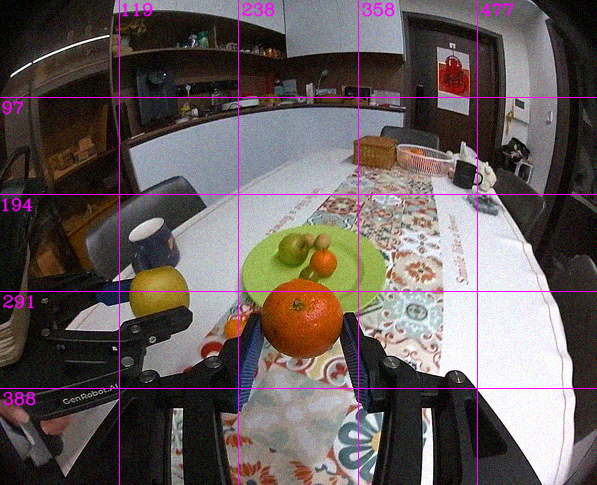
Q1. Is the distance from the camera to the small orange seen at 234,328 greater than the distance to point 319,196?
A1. Nope

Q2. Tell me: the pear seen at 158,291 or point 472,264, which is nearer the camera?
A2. The pear seen at 158,291

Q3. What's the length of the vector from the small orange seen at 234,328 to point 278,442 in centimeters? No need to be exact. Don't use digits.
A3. Fourteen centimetres

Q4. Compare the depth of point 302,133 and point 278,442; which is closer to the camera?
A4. Point 278,442

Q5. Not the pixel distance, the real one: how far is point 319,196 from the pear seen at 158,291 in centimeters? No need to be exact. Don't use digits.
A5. Fifty-three centimetres

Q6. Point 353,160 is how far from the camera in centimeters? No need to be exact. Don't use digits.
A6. Eighty-six centimetres

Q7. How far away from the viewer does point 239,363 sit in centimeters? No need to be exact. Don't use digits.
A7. Seven centimetres

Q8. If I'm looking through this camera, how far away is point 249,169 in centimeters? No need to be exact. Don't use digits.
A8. One hundred forty-one centimetres

